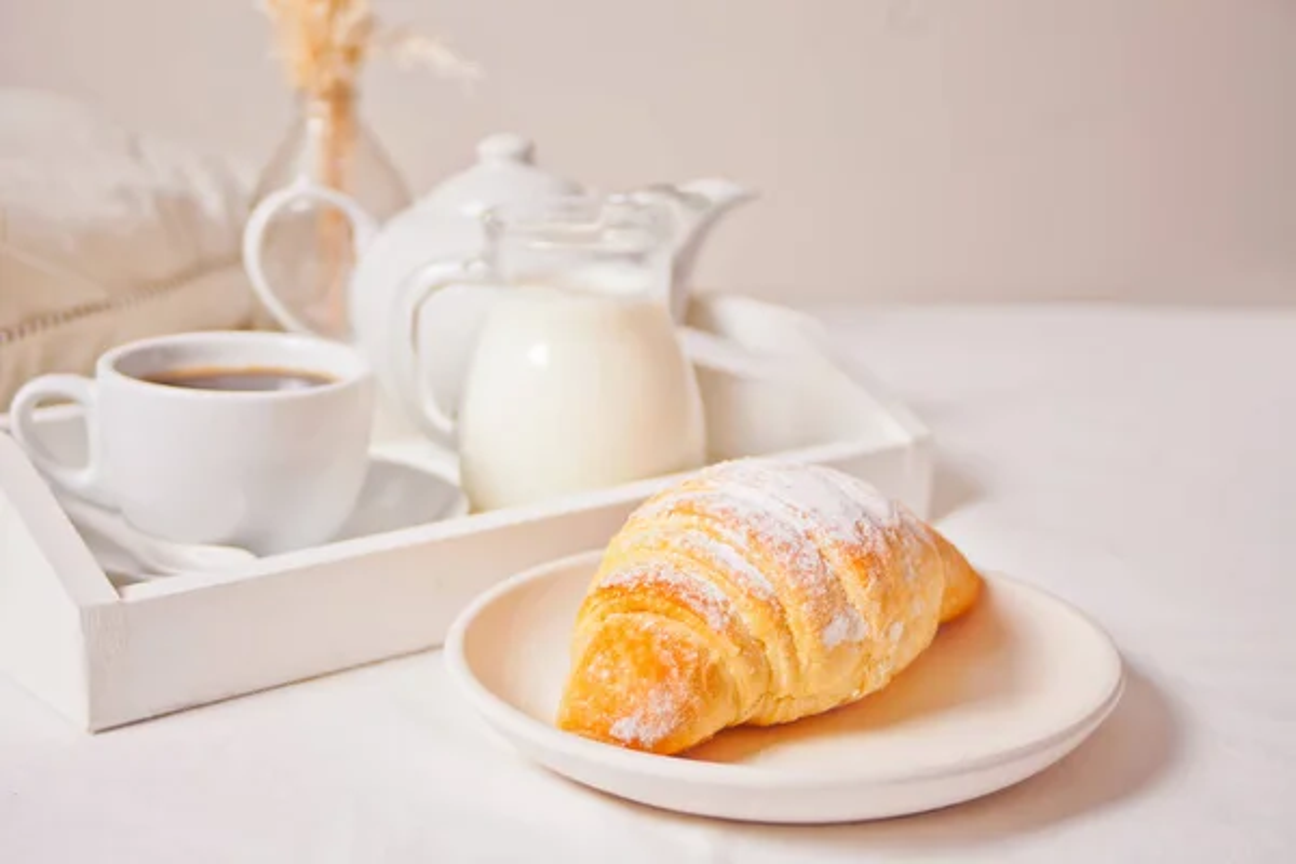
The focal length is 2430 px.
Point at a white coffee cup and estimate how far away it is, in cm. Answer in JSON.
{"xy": [214, 437], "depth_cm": 78.2}
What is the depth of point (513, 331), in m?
0.867
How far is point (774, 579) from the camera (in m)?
0.699
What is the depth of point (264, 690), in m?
0.749
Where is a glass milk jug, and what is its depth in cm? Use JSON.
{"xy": [567, 353], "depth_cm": 85.3}
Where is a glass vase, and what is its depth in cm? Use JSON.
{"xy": [318, 225], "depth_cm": 107.8}
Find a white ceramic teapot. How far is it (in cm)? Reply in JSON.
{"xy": [456, 243], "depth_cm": 97.3}
